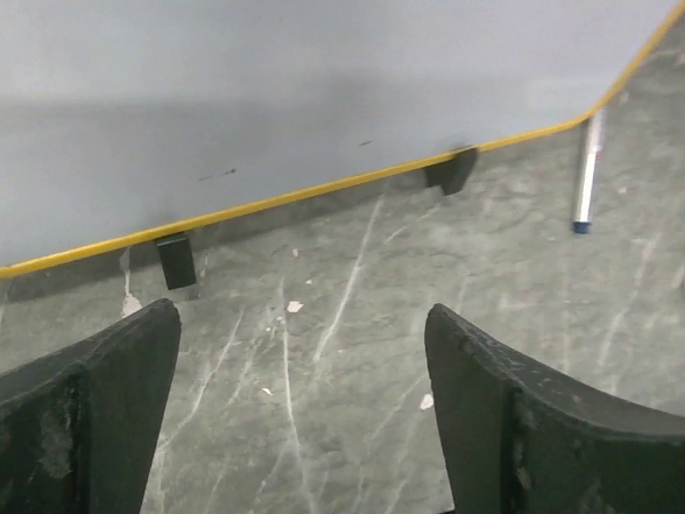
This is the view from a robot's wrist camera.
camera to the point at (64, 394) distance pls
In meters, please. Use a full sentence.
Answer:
The point at (64, 394) is at a depth of 0.084 m.
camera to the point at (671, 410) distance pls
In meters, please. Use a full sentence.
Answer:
The point at (671, 410) is at a depth of 0.413 m.
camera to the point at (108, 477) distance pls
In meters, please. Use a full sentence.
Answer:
The point at (108, 477) is at a depth of 0.102 m.
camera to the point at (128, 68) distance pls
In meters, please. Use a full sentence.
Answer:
The point at (128, 68) is at a depth of 0.130 m.
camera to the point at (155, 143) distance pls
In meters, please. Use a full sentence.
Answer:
The point at (155, 143) is at a depth of 0.161 m.
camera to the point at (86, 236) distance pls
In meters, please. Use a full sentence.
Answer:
The point at (86, 236) is at a depth of 0.188 m.
